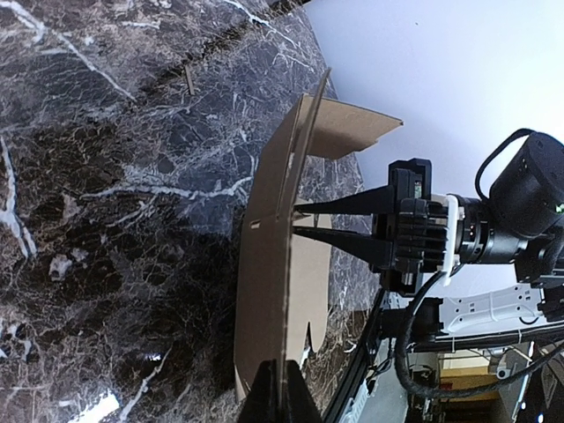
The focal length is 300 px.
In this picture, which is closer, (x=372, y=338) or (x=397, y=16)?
(x=372, y=338)

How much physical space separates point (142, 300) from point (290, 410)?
6.10 inches

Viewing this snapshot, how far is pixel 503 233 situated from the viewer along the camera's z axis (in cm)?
19.4

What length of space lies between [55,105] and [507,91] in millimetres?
765

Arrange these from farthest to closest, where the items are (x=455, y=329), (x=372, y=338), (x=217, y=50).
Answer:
1. (x=372, y=338)
2. (x=455, y=329)
3. (x=217, y=50)

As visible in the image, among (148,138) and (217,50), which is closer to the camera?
(148,138)

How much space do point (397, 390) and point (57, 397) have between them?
850 millimetres

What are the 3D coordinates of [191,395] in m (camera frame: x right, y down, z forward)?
(-0.064, 0.141, 0.199)

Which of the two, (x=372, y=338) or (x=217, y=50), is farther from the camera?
(x=372, y=338)

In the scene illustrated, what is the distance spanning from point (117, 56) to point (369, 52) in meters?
0.61

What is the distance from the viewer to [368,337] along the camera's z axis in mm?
515

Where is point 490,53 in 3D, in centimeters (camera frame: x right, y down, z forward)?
(47.8, -35.3, 48.5)

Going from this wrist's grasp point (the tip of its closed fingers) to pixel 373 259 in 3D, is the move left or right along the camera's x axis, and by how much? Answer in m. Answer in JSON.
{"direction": "right", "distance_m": 0.067}

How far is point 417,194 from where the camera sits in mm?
201

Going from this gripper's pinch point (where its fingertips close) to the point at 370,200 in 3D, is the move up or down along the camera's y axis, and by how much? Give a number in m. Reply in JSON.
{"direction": "up", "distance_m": 0.063}

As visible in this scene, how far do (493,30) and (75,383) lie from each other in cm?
85.4

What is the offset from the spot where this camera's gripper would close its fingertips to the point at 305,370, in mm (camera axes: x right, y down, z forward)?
(35, 140, 244)

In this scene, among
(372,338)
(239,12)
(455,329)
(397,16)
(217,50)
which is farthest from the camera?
(397,16)

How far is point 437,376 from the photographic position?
3186 mm

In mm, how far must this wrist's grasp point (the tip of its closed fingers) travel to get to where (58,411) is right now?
143

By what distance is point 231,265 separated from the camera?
265mm

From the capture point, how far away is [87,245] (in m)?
0.16

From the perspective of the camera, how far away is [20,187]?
5.04 inches

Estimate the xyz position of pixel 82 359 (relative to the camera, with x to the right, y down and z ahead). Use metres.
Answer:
(-0.115, 0.088, 0.140)

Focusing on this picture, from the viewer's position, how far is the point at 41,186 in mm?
140

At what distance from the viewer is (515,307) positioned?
1.224 ft

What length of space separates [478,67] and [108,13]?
0.69 m
